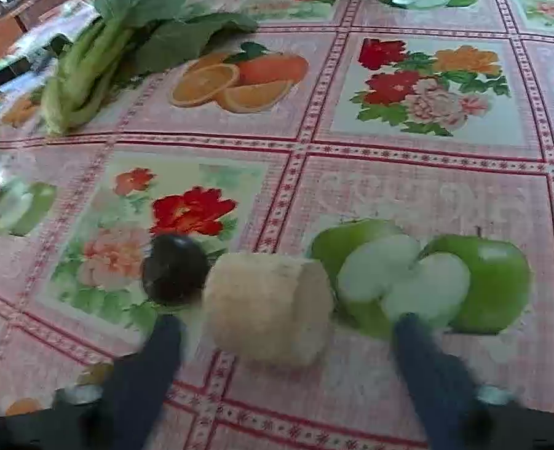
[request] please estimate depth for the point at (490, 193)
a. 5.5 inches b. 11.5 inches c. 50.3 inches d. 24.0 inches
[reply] a
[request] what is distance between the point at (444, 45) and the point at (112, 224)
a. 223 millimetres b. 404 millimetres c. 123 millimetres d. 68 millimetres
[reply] a
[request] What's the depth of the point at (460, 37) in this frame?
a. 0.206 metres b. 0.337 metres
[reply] a
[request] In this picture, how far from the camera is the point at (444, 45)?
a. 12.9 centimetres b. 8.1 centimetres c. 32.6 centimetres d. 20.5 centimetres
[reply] d
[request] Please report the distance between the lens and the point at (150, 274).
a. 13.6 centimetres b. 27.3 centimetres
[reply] a
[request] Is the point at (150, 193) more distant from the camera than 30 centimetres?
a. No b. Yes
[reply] a
